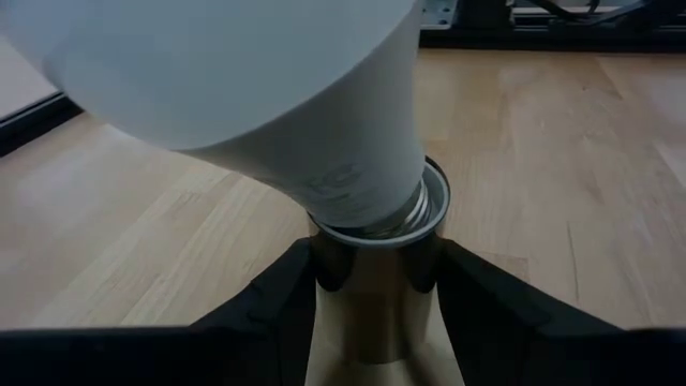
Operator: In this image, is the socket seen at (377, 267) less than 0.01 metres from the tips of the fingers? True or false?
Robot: false
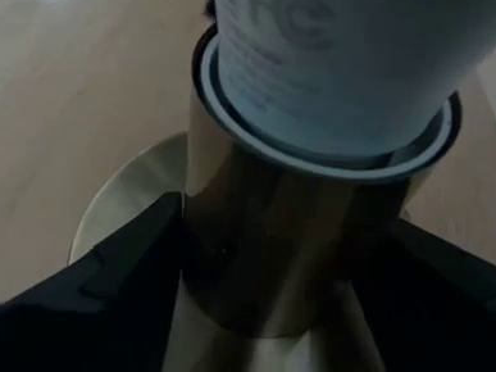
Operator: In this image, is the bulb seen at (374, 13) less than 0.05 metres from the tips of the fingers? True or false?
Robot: false
